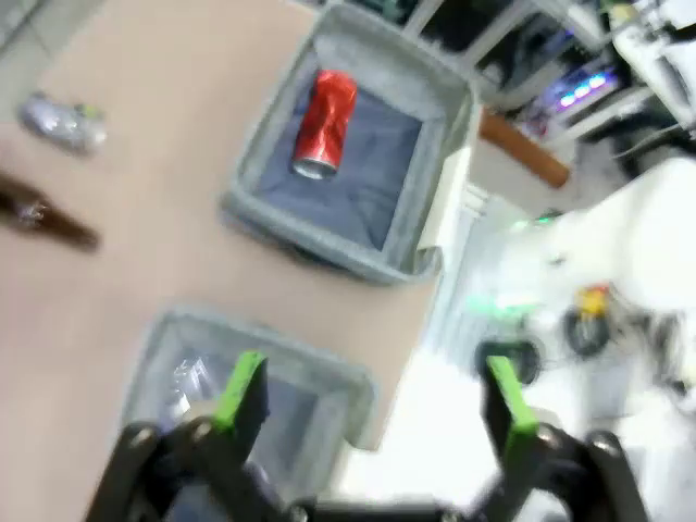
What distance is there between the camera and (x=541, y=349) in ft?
1.940

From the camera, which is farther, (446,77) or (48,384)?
(446,77)

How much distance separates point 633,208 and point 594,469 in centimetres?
45.3

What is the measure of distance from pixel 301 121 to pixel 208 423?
393mm

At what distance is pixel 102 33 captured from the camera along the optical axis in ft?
1.293

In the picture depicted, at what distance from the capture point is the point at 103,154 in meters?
0.383

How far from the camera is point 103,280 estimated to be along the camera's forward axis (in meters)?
0.367

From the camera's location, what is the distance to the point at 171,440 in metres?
0.090

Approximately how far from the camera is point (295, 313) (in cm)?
43.2

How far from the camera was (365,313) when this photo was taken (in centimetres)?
45.9

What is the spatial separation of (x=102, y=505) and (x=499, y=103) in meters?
1.885

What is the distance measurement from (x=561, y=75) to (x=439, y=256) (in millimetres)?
1395

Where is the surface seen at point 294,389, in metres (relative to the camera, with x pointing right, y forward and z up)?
(-0.058, 0.410, -0.133)

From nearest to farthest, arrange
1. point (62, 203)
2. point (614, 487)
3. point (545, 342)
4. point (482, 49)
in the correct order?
point (614, 487)
point (62, 203)
point (545, 342)
point (482, 49)

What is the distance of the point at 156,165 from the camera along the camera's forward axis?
0.403m

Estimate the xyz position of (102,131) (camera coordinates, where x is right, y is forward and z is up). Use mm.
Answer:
(-285, 377, 158)

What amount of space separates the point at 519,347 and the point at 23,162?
758mm

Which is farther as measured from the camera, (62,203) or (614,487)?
(62,203)

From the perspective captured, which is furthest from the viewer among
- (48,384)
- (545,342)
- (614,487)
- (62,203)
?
(545,342)

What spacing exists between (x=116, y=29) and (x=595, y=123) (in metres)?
1.807

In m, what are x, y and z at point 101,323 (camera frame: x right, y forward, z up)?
(-0.262, 0.360, -0.060)

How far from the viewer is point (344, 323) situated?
1.471ft

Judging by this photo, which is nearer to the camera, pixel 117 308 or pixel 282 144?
pixel 117 308
